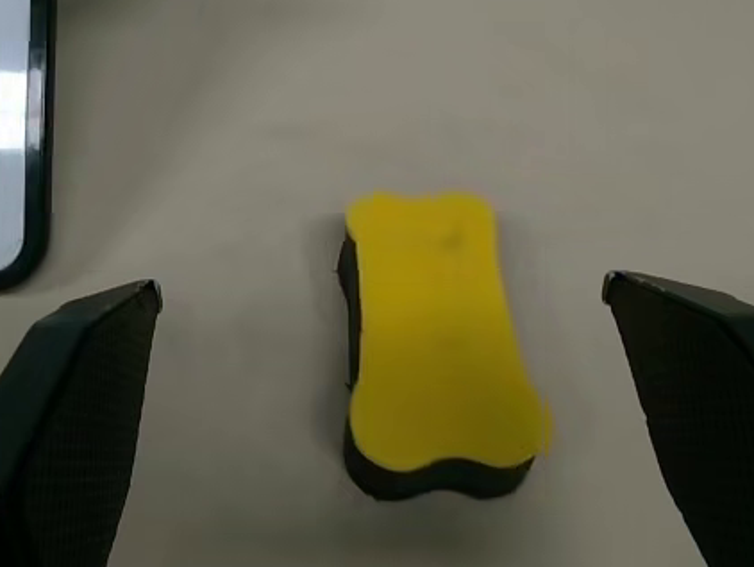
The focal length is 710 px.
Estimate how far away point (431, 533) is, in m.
0.152
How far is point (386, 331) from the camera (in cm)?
15.3
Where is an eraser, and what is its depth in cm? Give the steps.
Location: (436, 344)
Edges: (439, 194), (448, 490)
Apparent size = √((448 − 439)² + (490 − 194)²) = 296 px
True size ≈ 6.7 cm
Distance = focal length × true size ÷ apparent size = 710 × 6.7 ÷ 296 = 16.1 cm
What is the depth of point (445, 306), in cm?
15.7
